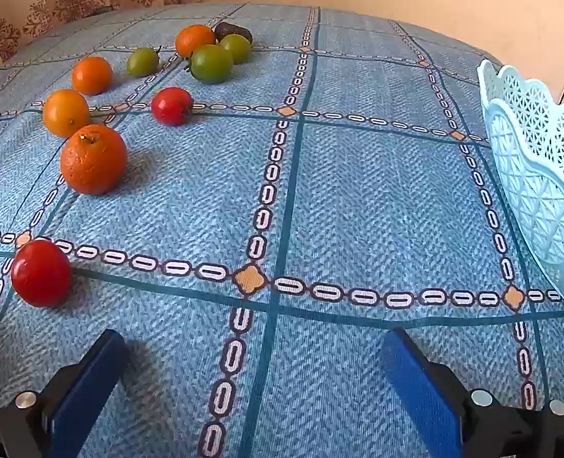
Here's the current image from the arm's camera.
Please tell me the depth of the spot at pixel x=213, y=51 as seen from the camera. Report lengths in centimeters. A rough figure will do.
21
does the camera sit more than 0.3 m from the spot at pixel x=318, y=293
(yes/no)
No.
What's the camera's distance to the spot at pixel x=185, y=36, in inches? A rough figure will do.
10
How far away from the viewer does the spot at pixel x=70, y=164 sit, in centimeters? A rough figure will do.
13
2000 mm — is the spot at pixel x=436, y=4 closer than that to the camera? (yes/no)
Yes.
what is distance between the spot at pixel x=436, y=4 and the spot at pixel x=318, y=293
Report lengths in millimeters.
1194
